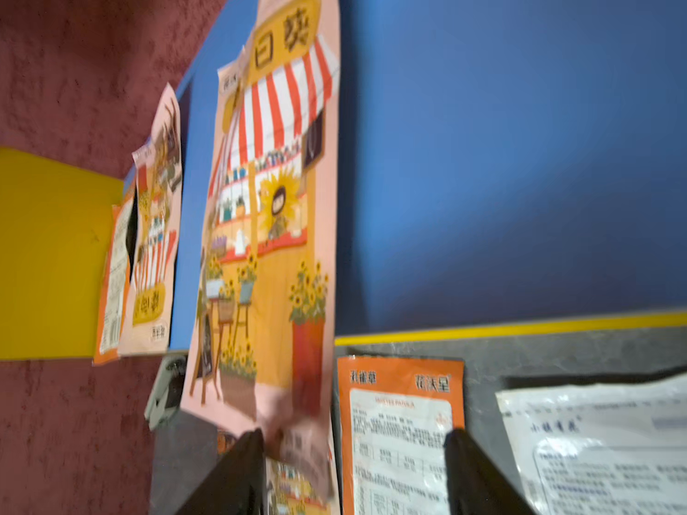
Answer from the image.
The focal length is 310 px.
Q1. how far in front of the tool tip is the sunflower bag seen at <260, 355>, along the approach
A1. 20 millimetres

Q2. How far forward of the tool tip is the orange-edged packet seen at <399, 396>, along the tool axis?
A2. 106 millimetres

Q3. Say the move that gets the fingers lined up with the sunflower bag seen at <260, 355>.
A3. 31 millimetres left, then 17 millimetres up

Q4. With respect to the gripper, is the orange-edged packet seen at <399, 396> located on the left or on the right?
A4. Right

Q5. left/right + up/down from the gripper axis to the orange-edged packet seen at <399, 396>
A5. 36 millimetres right, then 93 millimetres down

